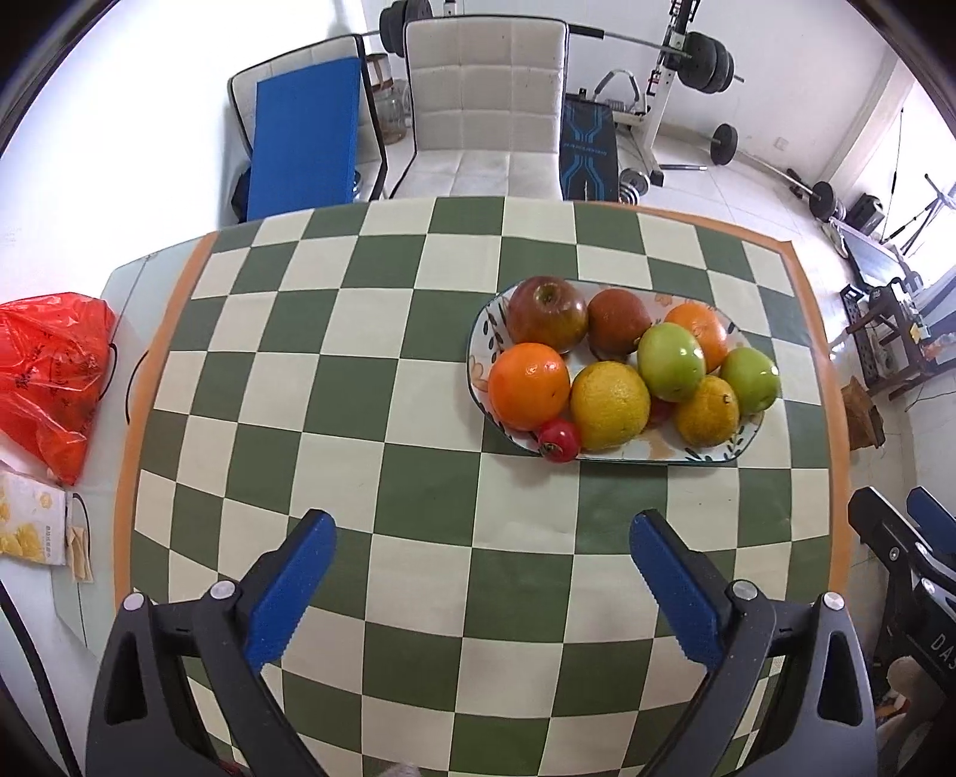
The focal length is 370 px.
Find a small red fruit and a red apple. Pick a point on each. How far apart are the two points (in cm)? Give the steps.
Small red fruit: pixel (560, 441), depth: about 23.5 cm
Red apple: pixel (547, 314), depth: about 25.1 cm
Gap across the image: about 8.8 cm
Depth gap = 25.1 - 23.5 = 1.6 cm
Straight-line distance = sqrt(gap across the image^2 + depth gap^2) = sqrt(8.8^2 + 1.6^2) = 8.9 cm
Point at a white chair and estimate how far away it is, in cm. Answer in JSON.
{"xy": [484, 114], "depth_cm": 72.7}
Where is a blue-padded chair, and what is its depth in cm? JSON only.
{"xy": [305, 150], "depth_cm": 64.2}
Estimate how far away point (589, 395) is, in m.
0.238
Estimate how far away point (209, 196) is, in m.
0.642
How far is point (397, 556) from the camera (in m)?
0.262
